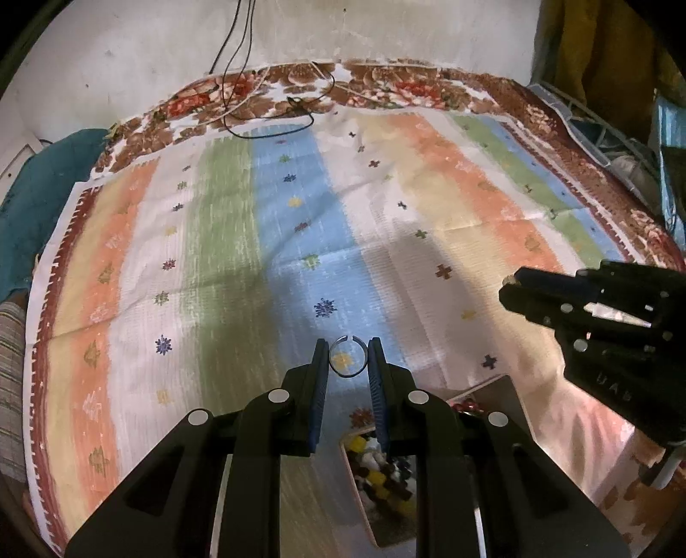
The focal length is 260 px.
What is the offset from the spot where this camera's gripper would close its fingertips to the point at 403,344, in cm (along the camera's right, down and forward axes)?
(5.5, 2.5, 11.9)

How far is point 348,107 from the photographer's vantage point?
540 millimetres

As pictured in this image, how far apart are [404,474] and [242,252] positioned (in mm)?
294

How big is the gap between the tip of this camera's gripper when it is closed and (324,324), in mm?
131

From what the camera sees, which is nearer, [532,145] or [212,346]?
[212,346]

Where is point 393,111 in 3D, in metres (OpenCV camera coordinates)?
(0.114, -0.429, 0.552)

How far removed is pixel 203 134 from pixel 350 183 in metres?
0.401

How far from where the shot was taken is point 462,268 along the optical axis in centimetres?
29.8

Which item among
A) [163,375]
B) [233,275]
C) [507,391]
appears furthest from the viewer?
[233,275]

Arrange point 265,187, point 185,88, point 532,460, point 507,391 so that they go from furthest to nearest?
point 185,88
point 265,187
point 507,391
point 532,460

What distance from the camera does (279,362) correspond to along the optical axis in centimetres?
23.5

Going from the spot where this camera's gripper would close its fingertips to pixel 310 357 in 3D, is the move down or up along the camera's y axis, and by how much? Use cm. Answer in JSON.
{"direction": "down", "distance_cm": 3.5}

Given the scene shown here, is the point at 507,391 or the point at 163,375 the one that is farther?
the point at 163,375

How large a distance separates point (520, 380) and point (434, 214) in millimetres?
241

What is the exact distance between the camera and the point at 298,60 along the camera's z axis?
584 mm

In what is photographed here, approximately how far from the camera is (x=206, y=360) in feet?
0.746

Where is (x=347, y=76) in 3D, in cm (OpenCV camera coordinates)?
(-0.2, -60.1, 59.4)

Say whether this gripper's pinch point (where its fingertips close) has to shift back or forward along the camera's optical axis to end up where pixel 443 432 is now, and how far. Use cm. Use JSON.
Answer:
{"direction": "back", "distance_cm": 7.1}

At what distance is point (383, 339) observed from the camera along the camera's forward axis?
0.253 metres

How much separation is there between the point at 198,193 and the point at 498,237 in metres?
0.466

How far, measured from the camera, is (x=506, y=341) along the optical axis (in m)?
0.248

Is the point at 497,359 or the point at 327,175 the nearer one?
the point at 497,359

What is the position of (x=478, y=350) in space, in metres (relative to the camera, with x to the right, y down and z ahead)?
(0.136, 0.069, 0.244)

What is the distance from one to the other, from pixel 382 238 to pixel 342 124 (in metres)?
0.326

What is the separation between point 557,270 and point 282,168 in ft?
1.544

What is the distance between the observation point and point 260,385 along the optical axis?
0.723ft

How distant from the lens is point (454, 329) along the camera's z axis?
0.257m
